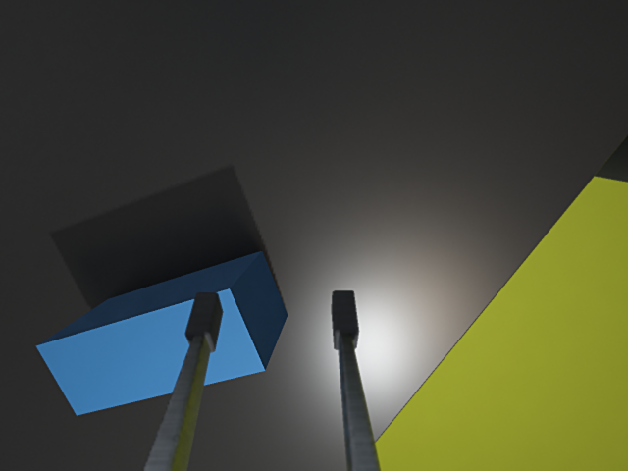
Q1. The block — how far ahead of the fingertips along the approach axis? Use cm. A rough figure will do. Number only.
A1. 7

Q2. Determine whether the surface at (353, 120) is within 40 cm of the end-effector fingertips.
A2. Yep

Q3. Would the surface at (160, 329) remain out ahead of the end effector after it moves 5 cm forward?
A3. Yep

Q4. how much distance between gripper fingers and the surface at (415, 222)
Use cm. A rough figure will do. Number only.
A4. 20

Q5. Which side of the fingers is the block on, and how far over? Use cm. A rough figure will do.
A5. 10 left

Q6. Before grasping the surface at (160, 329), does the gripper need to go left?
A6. Yep

